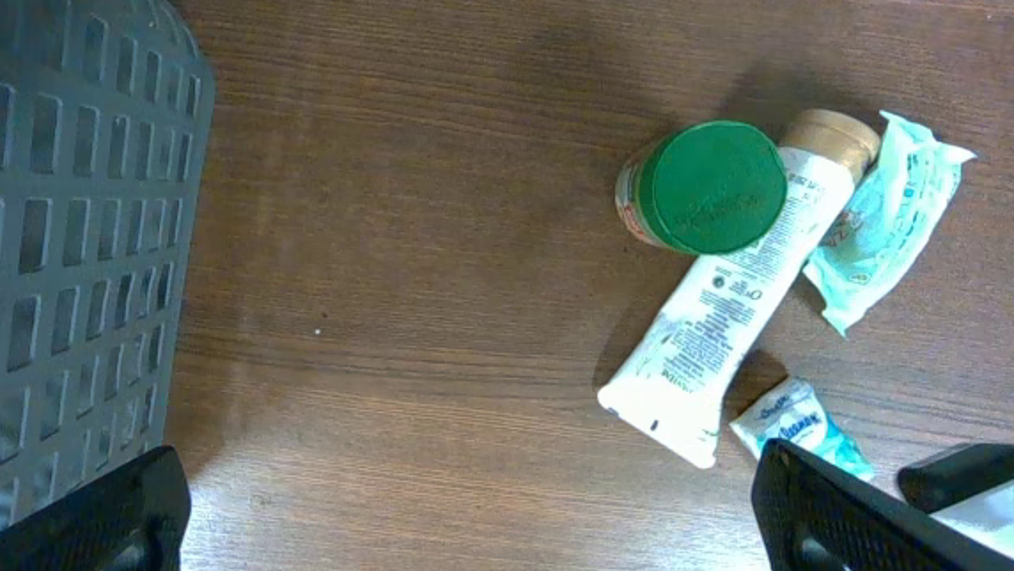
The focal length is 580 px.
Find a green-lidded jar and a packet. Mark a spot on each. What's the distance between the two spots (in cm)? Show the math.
Green-lidded jar: at (699, 192), depth ≈ 27.7 cm
Packet: at (873, 243), depth ≈ 31.9 cm
Difference in the image plane ≈ 11.6 cm
Depth difference = 31.9 − 27.7 = 4.2 cm
Distance = √(difference in the image plane² + depth difference²) = √(11.6² + 4.2²) = 12.3 cm
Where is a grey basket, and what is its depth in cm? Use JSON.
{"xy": [61, 77], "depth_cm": 20.2}
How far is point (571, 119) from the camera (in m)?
0.36
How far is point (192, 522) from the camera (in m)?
0.39
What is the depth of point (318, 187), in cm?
36.4
